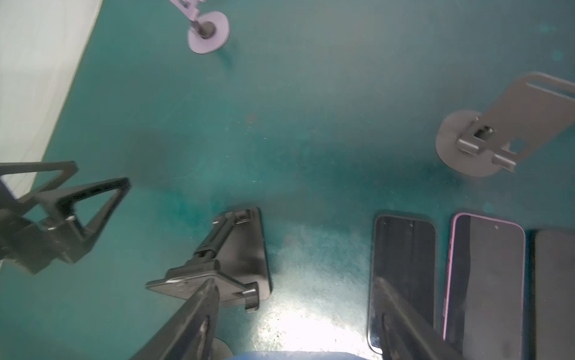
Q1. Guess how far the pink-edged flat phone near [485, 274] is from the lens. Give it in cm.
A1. ~23 cm

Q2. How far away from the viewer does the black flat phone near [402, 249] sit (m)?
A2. ~0.25 m

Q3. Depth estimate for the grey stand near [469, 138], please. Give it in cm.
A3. ~22 cm

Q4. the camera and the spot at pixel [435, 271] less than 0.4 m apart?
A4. yes

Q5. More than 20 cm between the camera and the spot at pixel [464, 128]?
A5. yes

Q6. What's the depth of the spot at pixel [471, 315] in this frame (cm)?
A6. ~23 cm

